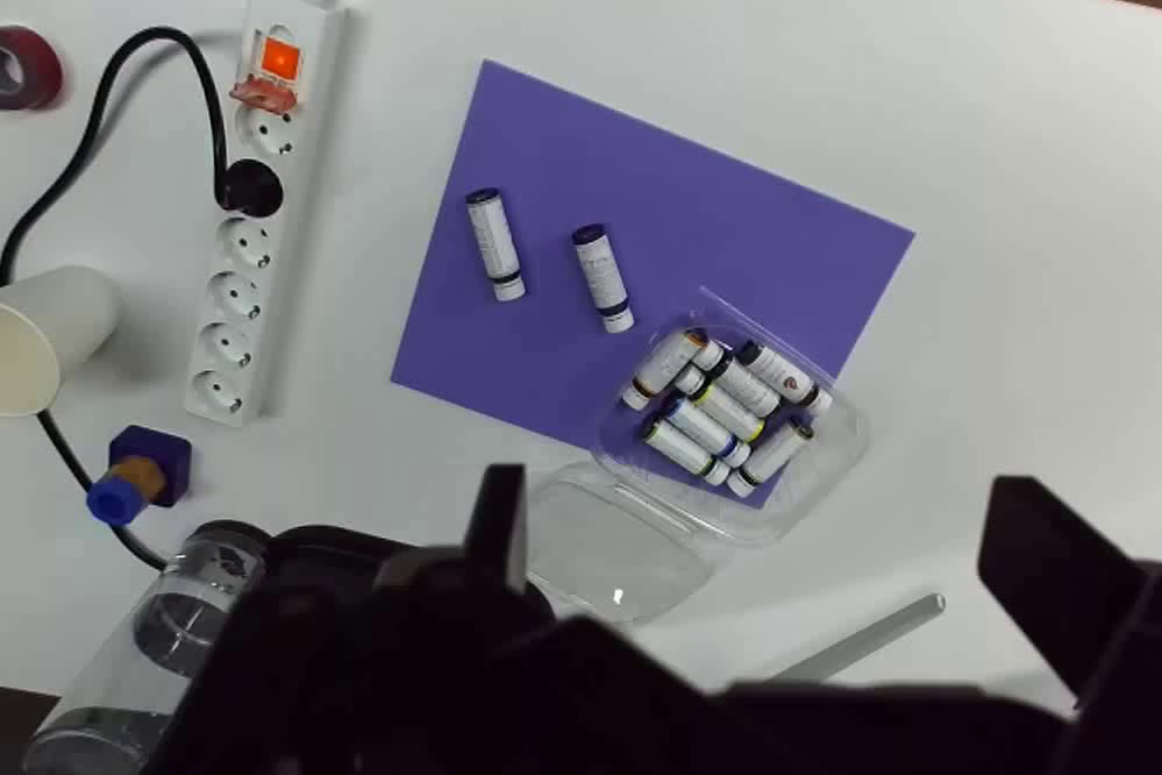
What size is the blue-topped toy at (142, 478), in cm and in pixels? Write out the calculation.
True size ~ 8.1 cm
Endpoints: (122, 525), (163, 433)
Apparent size = sqrt((163 - 122)**2 + (525 - 433)**2) = 101 px
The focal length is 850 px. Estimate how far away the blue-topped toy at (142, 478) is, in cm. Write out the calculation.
Depth = focal length * true size / apparent size = 850 * 8.1 / 101 = 68.2 cm
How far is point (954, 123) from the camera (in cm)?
57.7
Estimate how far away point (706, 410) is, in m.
0.663
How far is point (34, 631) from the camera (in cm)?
82.7
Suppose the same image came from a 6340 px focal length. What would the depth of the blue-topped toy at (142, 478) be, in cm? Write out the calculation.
Depth = focal length * true size / apparent size = 6340 * 8.1 / 101 = 508.5 cm
